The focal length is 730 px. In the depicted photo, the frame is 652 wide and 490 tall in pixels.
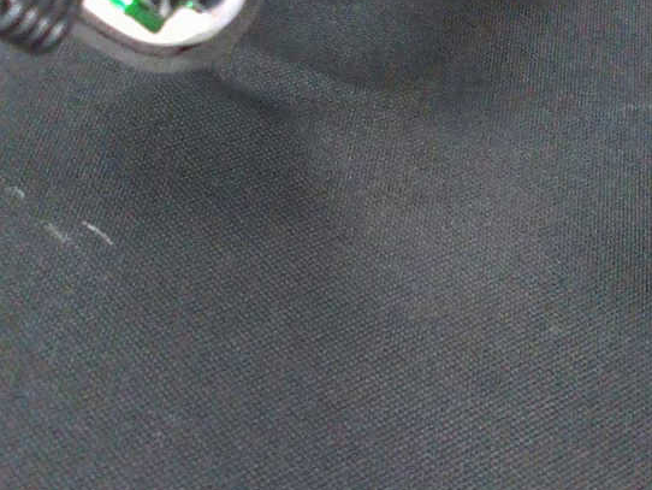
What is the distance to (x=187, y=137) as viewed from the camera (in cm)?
13.1

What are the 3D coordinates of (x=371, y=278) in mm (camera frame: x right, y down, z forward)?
(8, 6, 124)

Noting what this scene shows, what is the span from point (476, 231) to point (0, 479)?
0.276ft

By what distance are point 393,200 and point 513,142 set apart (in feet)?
0.088

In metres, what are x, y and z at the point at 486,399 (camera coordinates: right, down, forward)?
(0.026, 0.025, 0.117)

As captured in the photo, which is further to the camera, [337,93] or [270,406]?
[337,93]

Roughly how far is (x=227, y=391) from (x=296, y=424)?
12mm

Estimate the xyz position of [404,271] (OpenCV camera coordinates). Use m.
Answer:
(0.013, 0.005, 0.125)

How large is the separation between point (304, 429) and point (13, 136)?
0.070m

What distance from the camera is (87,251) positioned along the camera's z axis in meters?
0.120

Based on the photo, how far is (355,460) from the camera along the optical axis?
4.39 inches

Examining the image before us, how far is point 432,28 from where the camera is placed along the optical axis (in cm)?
14.6

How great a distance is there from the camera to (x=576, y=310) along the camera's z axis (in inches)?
4.95

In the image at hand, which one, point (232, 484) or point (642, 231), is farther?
point (642, 231)

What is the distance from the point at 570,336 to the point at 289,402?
0.048 meters

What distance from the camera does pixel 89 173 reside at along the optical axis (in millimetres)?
126

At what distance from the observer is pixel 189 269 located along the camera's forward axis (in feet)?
0.397

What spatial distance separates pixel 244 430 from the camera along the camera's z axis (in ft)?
0.366

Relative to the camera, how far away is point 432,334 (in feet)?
0.396

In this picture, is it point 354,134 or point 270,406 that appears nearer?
point 270,406

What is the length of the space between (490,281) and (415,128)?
3.2 cm
